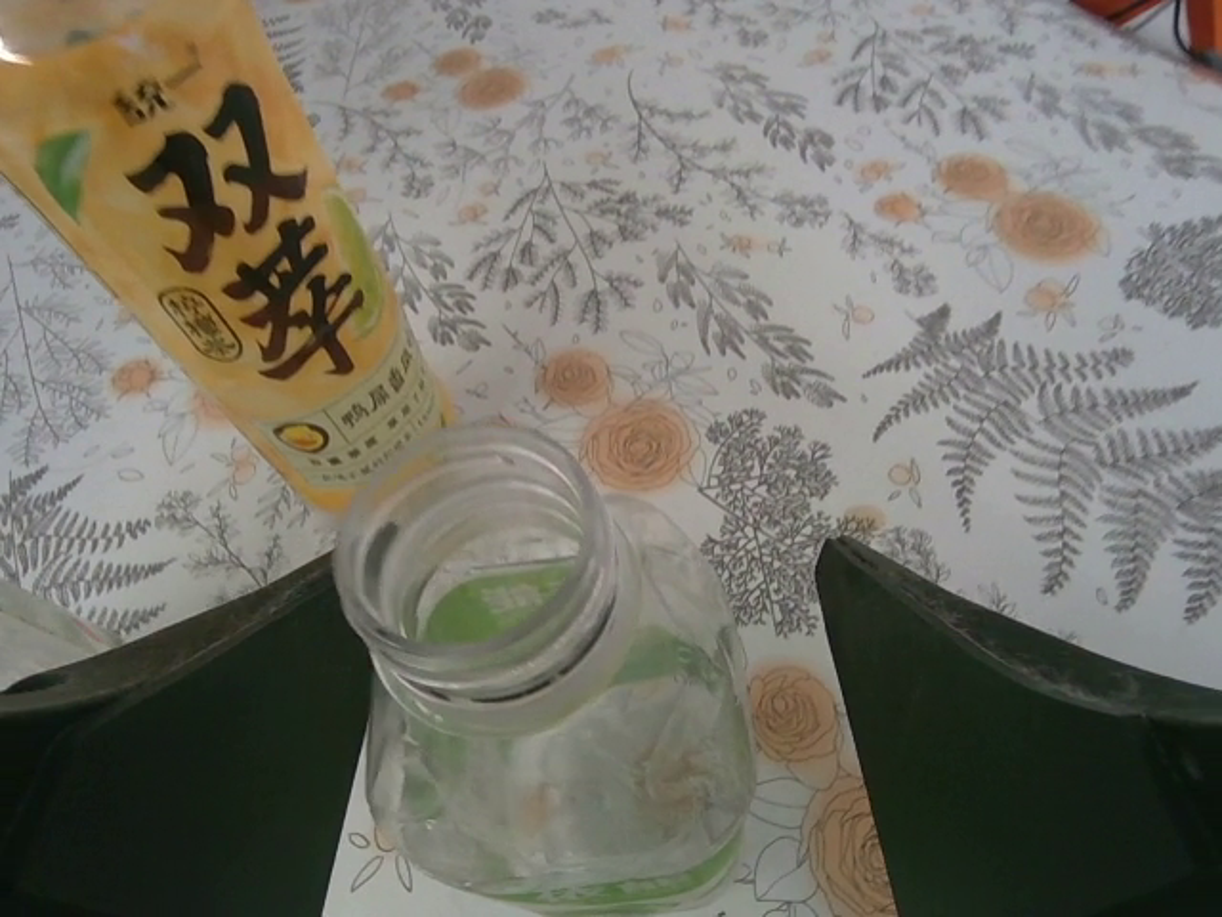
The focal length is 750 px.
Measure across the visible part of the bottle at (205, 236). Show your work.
Physical size ≈ 5.7 cm
Edges: (110, 285), (335, 172)
Apparent size = √((335 - 110)² + (285 - 172)²) = 252 px
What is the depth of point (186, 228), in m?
0.156
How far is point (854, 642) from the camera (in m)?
0.128
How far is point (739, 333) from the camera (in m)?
0.297
